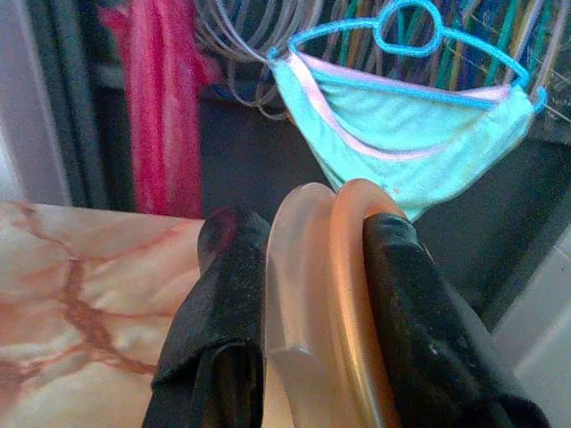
From the surface at (285, 374) to the lid @ (335, 303) it is 0.6 inches.
Along the camera's viewing axis, the lid @ (335, 303) is 2.6 inches out.
Looking through the camera, the surface at (114, 231) is about 11.3 inches away.
The real-world distance between the surface at (392, 379) and the surface at (186, 234) is approximately 10.1 inches.
The surface at (285, 374) is at a depth of 2.5 inches.
Straight-line distance, the surface at (28, 392) to the surface at (114, 231): 5.1 inches.
The camera's distance to the surface at (240, 212) comes out to 3.6 inches.
